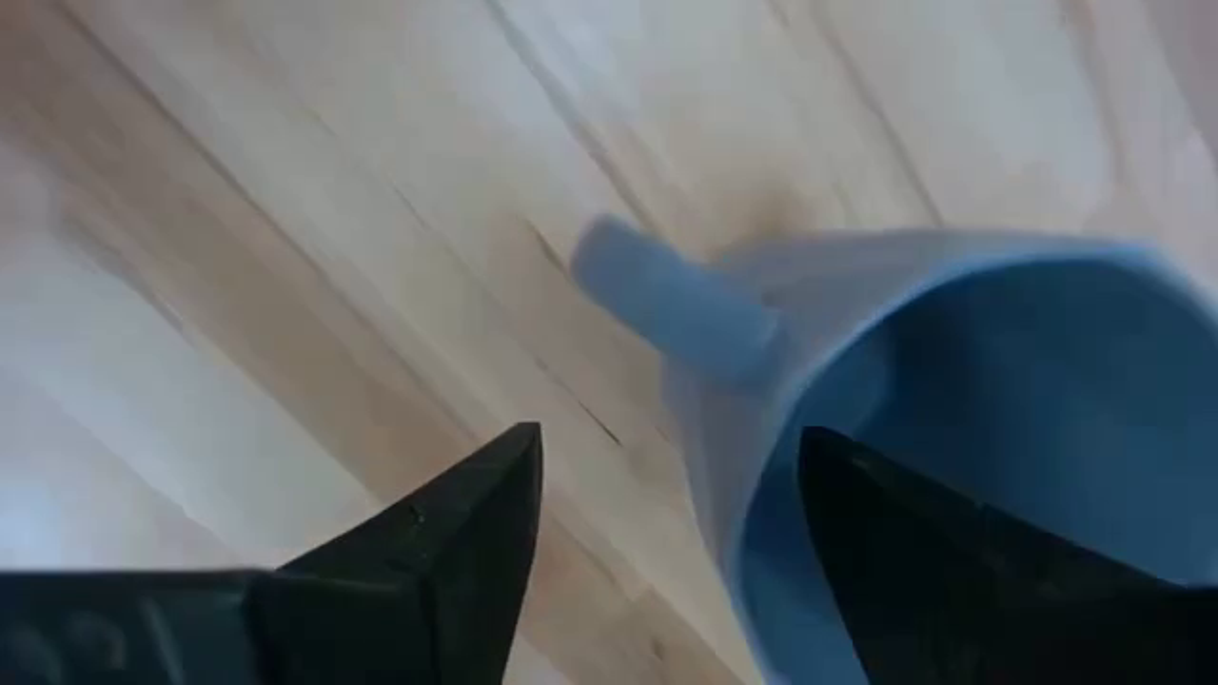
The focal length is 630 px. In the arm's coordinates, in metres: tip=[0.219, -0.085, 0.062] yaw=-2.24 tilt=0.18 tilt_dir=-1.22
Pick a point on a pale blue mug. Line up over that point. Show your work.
Pale blue mug: pixel (914, 381)
Going straight down, the gripper lands at: (617, 349)
Offset right in the image ≈ 0.082 m
Offset up in the image ≈ -0.005 m
Image right, in the arm's axes = (cos(yaw), sin(yaw)) = (cos(-2.24), sin(-2.24)) = (-0.620, -0.784)
Image up, in the arm's axes = (-sin(yaw), cos(yaw)) = (0.784, -0.620)
Move = offset right × image right + offset up × image up = 0.082 × (-0.620, -0.784) + (-0.005) × (0.784, -0.620) = (-0.055, -0.061) m
Target = tip + move = (0.219, -0.085) + (-0.055, -0.061) = (0.164, -0.146) m
Distance to move = √((-0.055)² + (-0.061)²) = 0.082 m
Lined up already (within 0.02 m)? 0.082 ≥ 0.02, so no
